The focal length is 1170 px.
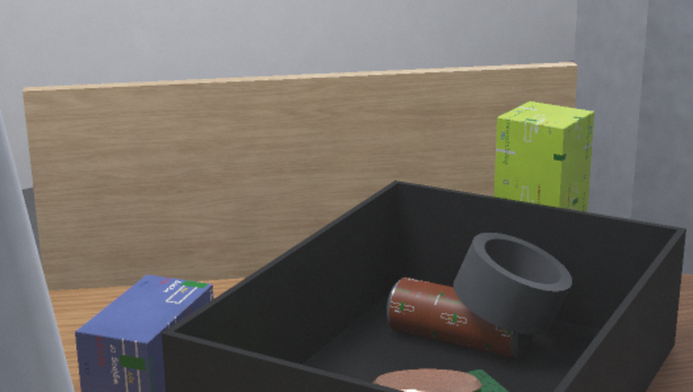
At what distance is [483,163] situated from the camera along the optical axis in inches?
62.67

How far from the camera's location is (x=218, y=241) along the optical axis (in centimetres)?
157.5

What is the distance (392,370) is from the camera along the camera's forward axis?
1072 mm

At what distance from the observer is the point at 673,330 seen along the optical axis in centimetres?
110.6

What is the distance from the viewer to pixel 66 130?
149.5cm

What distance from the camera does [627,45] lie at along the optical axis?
2.752 metres

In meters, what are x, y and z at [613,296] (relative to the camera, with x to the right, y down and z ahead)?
(0.258, 0.097, 1.130)

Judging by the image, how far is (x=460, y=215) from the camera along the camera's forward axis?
3.885 ft

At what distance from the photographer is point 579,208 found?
1179mm

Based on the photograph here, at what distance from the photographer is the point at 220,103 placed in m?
1.512

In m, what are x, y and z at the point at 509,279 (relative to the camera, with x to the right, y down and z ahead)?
(0.145, 0.074, 1.035)
